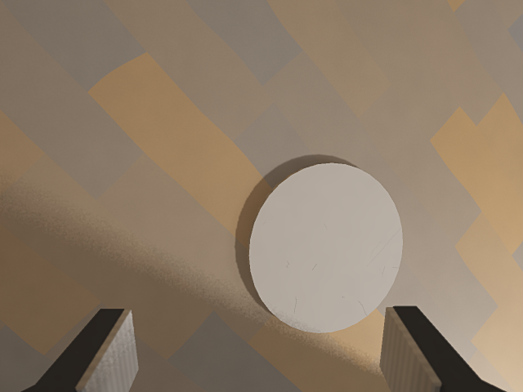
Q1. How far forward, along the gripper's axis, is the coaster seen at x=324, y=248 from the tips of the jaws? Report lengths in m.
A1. Around 0.082 m forward.

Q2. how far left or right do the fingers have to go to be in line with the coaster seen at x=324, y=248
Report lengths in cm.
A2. About 3.6 cm right.

